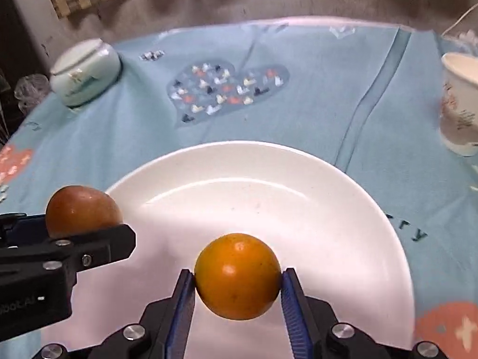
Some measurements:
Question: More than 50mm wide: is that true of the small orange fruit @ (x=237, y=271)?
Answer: nope

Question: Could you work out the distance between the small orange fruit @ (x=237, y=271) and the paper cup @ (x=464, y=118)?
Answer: 239mm

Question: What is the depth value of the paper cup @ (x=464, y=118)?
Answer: 191mm

